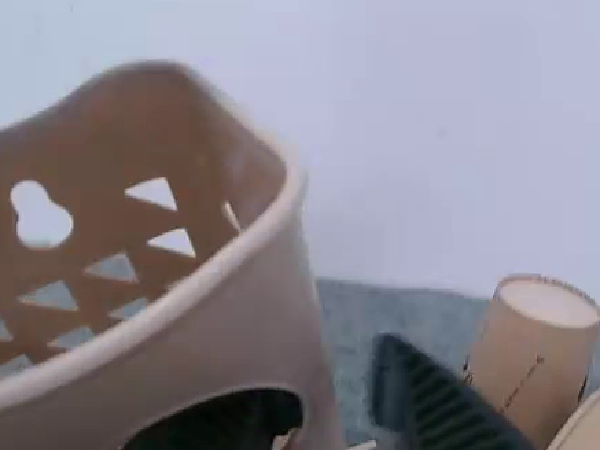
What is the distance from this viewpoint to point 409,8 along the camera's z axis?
0.460 meters

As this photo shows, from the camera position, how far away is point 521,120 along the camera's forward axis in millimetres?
483

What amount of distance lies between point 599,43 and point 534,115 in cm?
6.8

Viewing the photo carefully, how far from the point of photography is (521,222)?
1.687ft

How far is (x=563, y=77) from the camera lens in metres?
0.466

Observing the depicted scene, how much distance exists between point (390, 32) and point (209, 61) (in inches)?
5.59

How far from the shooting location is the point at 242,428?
0.334ft

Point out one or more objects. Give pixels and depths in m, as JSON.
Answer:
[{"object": "white wall", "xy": [453, 40], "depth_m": 0.465}]

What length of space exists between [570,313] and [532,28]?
24.5 centimetres

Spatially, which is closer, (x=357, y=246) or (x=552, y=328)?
(x=552, y=328)

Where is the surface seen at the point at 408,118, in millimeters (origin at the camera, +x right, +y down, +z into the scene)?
(86, -85, 492)

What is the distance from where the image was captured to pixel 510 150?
493mm

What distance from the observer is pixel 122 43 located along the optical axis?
1.620ft

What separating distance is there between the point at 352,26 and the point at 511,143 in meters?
0.156

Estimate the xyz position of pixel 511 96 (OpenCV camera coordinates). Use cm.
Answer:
(16.4, -10.0, 47.6)

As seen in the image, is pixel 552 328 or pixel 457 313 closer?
pixel 552 328

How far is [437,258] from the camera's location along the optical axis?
53.6cm
